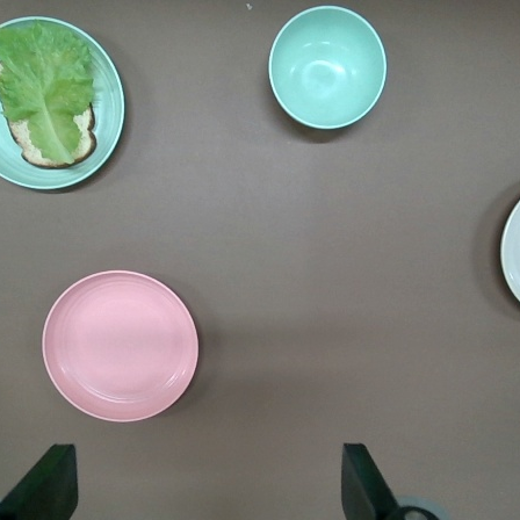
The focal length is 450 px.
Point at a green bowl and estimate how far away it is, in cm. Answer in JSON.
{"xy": [326, 57], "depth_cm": 53.9}
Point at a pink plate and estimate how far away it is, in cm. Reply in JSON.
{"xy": [121, 348], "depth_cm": 59.6}
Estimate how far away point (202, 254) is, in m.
0.586
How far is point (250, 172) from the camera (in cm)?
57.4
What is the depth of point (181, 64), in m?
0.556
